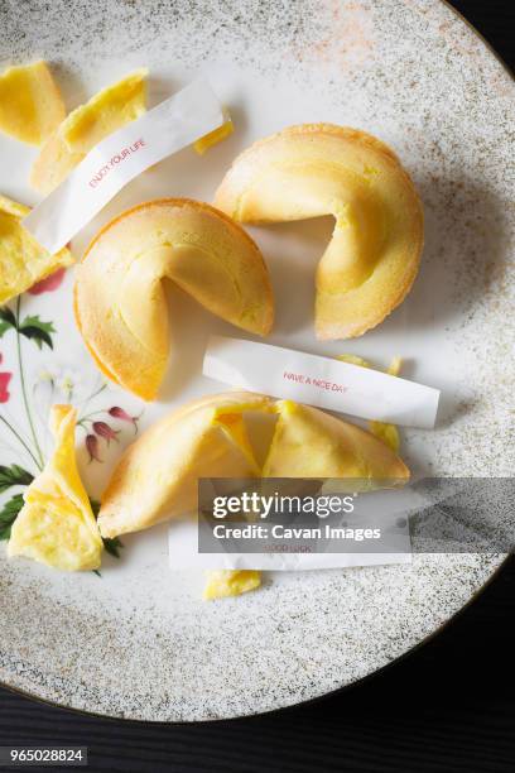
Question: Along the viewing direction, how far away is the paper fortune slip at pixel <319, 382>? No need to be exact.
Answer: About 34 cm.

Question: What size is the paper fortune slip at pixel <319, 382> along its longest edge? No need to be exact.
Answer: About 7 cm.

